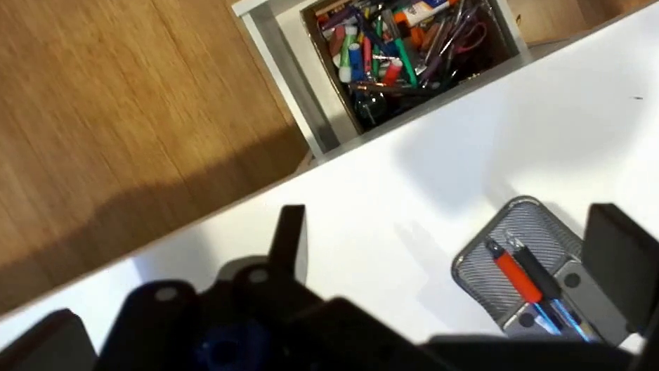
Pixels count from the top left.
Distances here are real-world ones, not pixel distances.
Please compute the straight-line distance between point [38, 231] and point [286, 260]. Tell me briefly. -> 132.1 cm
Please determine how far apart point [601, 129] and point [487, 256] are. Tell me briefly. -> I'd say 13.9 cm.
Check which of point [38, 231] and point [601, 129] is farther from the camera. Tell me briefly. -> Point [38, 231] is more distant.
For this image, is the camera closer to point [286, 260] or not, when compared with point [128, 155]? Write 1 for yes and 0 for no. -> 1
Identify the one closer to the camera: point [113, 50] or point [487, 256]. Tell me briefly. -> It looks like point [487, 256] is nearer.
